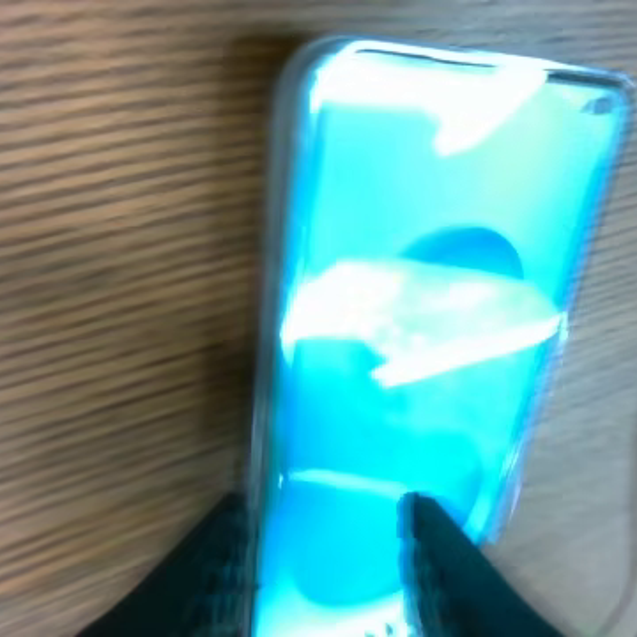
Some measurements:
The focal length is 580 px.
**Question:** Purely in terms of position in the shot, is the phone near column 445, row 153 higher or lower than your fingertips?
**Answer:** higher

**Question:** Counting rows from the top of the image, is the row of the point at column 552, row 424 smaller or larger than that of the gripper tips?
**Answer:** smaller

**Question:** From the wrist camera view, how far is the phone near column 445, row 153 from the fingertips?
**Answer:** 6.2 centimeters

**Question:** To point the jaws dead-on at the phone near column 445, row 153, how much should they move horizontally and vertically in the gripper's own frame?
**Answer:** 1.8 centimeters right / 5.6 centimeters up

